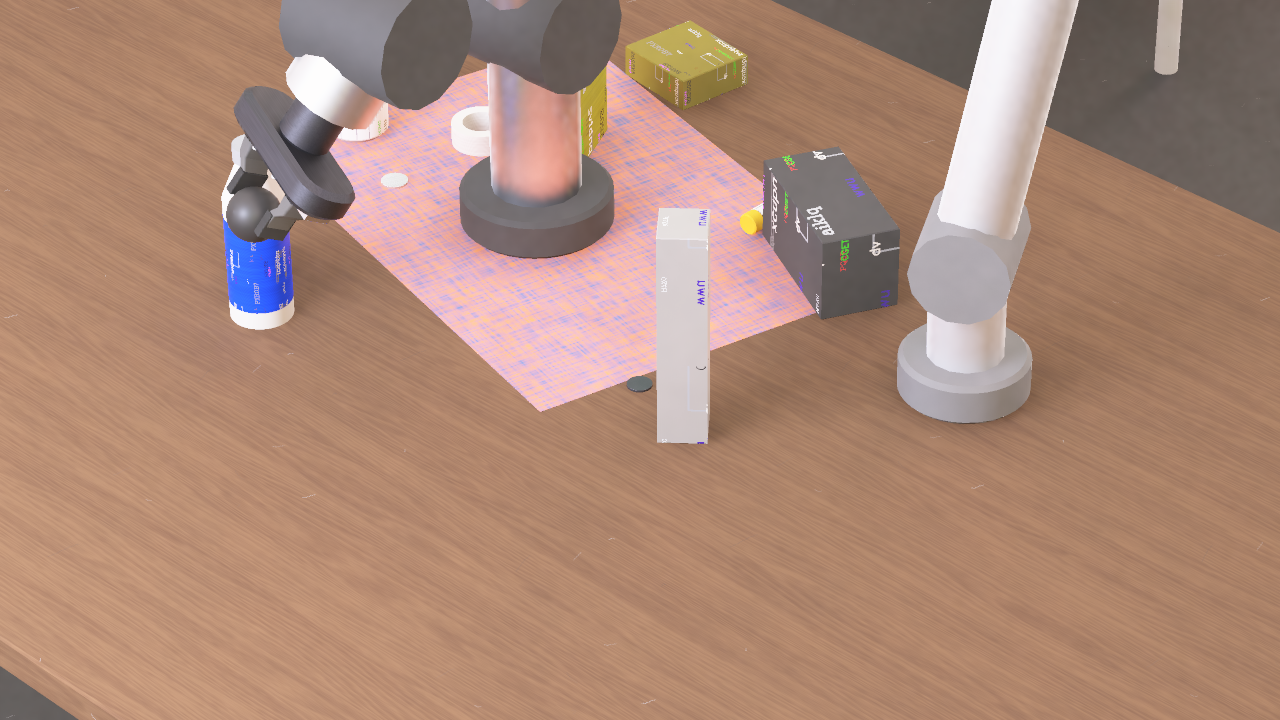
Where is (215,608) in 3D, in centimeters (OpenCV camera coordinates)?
(-30.6, 17.9, 299.2)

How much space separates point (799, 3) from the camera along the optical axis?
5.087 metres

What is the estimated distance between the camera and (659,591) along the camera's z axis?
3005 millimetres

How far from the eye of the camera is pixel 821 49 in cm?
365.5

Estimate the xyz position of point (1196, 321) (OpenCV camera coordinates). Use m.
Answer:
(0.442, -0.031, 3.292)

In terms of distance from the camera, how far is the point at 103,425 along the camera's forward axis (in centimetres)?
318.4

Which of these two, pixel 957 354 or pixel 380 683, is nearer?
pixel 380 683

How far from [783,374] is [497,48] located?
34.7cm

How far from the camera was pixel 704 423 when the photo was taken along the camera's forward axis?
314.6 cm

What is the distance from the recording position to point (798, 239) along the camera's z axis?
331.3 centimetres

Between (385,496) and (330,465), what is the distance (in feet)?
0.195

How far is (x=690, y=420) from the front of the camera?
314.5 cm

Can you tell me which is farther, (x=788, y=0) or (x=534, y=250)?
(x=788, y=0)

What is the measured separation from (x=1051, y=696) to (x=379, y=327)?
0.683 metres

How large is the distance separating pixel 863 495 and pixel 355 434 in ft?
1.292

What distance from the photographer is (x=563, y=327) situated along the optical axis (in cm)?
329.1

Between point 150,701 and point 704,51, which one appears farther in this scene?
point 704,51

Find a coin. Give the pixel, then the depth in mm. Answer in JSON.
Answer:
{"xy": [394, 180], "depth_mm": 3473}
